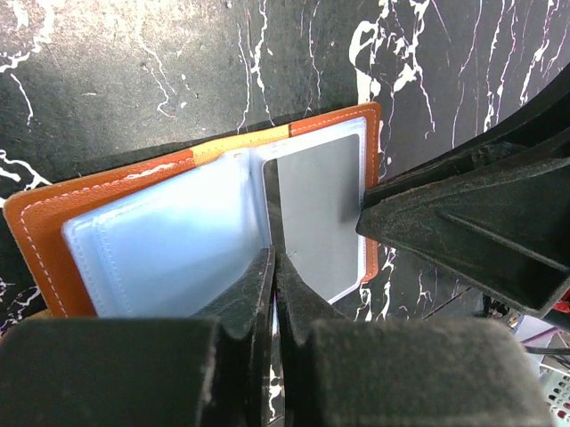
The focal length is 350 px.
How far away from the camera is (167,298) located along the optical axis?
125mm

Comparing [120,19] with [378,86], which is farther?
[378,86]

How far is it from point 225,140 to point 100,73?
1.82 inches

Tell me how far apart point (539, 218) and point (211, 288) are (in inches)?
5.08

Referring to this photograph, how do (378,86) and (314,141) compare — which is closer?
(314,141)

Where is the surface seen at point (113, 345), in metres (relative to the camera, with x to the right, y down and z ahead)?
(-0.015, 0.012, 0.032)

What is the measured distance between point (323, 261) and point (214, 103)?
3.54 inches

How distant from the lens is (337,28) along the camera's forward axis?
150 millimetres

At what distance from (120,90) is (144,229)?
45 millimetres

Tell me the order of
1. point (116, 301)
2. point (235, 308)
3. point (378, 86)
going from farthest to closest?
point (378, 86) > point (116, 301) > point (235, 308)

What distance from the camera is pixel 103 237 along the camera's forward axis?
10.6 cm

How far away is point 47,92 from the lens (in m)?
0.10

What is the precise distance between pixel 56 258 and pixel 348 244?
129 millimetres

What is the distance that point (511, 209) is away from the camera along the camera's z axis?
0.440 feet

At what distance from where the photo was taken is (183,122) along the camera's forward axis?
0.408ft

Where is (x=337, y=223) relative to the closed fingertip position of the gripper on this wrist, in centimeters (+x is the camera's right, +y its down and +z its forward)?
(3.1, -1.5, 2.2)

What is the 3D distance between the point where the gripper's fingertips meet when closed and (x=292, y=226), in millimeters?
17

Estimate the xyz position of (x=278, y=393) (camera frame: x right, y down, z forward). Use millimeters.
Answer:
(0, 105, 205)

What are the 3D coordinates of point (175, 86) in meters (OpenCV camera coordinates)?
(-0.035, -0.044, 0.119)

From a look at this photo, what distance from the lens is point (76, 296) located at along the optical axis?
0.364ft

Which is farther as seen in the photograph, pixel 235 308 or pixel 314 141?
pixel 314 141

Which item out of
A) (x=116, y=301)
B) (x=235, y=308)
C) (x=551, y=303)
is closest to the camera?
(x=235, y=308)

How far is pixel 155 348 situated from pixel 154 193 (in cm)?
9.0

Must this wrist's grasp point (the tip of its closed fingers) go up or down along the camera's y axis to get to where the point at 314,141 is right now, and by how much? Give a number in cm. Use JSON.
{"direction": "up", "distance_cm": 5.0}

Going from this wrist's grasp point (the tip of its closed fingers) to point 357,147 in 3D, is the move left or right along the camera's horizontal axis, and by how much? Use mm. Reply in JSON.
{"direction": "right", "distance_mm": 39}

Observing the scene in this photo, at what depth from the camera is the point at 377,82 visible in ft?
0.57

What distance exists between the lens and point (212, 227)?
131 millimetres
